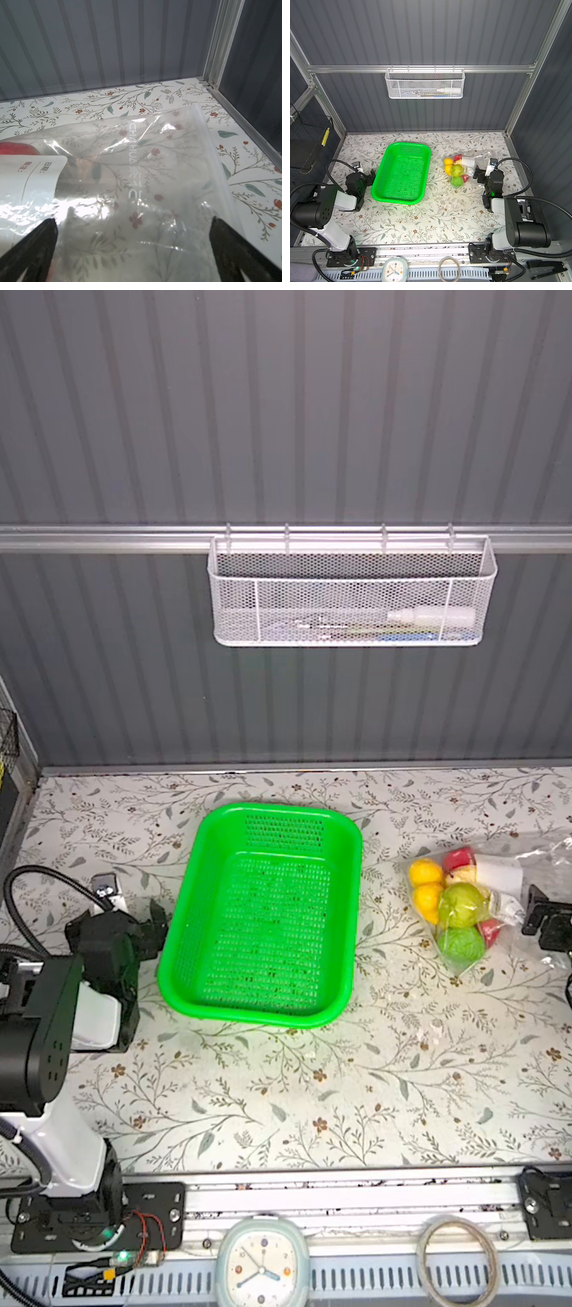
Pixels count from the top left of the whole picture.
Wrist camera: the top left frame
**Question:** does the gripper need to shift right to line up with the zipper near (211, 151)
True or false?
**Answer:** true

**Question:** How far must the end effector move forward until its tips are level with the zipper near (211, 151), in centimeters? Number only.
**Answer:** 15.5

